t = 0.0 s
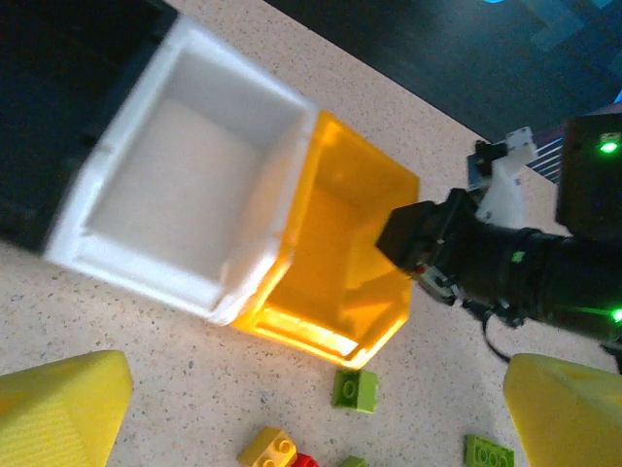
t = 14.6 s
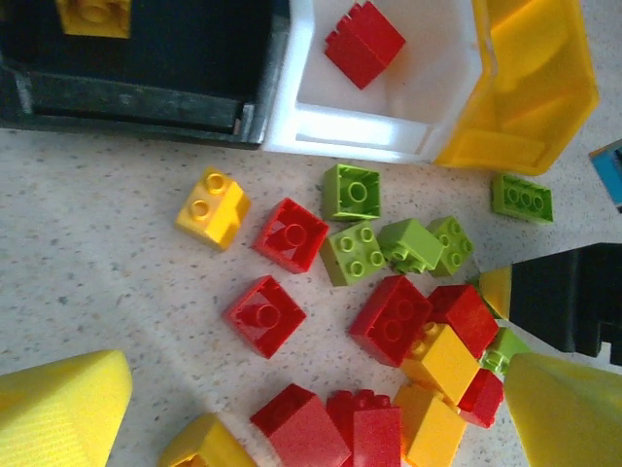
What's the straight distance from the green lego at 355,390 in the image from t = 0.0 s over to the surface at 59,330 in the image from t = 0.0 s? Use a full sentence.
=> The vector from the green lego at 355,390 in the image from t = 0.0 s to the surface at 59,330 in the image from t = 0.0 s has a length of 22.3 centimetres.
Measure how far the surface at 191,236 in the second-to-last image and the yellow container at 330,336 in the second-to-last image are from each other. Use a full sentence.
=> The straight-line distance between the surface at 191,236 in the second-to-last image and the yellow container at 330,336 in the second-to-last image is 13.7 centimetres.
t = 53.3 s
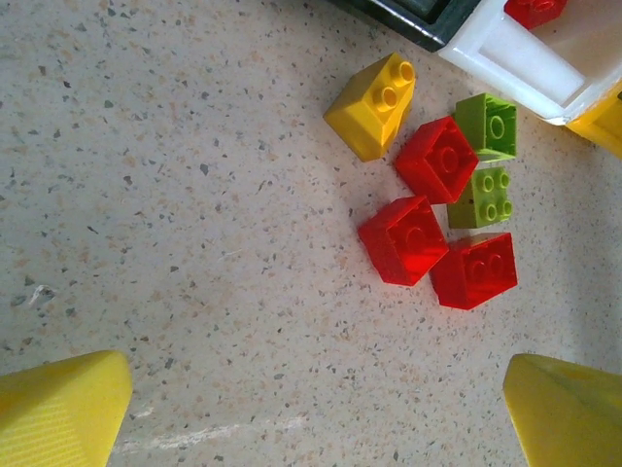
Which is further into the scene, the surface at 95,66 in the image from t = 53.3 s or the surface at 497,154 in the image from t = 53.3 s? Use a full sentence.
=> Between the surface at 497,154 in the image from t = 53.3 s and the surface at 95,66 in the image from t = 53.3 s, the one that lies farther from the camera is the surface at 497,154 in the image from t = 53.3 s.
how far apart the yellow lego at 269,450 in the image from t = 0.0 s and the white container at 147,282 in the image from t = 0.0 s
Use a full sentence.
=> The 3D distance between the yellow lego at 269,450 in the image from t = 0.0 s and the white container at 147,282 in the image from t = 0.0 s comes to 14.6 centimetres.
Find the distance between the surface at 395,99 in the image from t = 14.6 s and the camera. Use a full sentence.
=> The z-distance from the camera to the surface at 395,99 in the image from t = 14.6 s is 27.8 centimetres.
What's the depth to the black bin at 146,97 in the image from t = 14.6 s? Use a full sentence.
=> The distance from the camera to the black bin at 146,97 in the image from t = 14.6 s comes out to 17.4 centimetres.
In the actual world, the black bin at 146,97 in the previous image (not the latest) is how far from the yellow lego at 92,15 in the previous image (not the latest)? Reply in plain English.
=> Straight-line distance, the black bin at 146,97 in the previous image (not the latest) to the yellow lego at 92,15 in the previous image (not the latest): 6.2 centimetres.
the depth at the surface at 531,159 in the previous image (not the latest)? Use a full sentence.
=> The surface at 531,159 in the previous image (not the latest) has a depth from the camera of 29.6 centimetres.
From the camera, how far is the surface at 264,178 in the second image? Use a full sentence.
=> The range from the camera to the surface at 264,178 in the second image is 23.6 centimetres.
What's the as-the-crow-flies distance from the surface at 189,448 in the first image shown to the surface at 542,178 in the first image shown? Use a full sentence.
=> A straight line from the surface at 189,448 in the first image shown to the surface at 542,178 in the first image shown would be 69.1 centimetres long.
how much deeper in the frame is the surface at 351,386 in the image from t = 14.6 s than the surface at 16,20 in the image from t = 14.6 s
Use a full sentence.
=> The front-to-back separation from the surface at 16,20 in the image from t = 14.6 s back to the surface at 351,386 in the image from t = 14.6 s is 7.6 centimetres.
